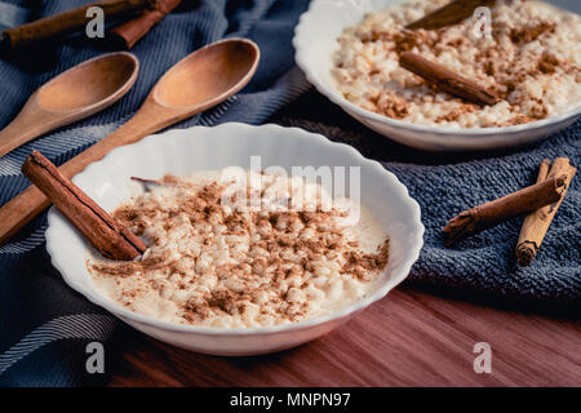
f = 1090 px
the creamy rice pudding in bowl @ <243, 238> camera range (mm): 491
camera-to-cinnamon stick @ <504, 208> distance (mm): 507
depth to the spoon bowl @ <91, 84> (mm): 608
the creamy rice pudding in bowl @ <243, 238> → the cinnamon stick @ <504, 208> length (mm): 122
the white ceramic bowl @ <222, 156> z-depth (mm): 534
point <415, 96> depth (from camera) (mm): 592
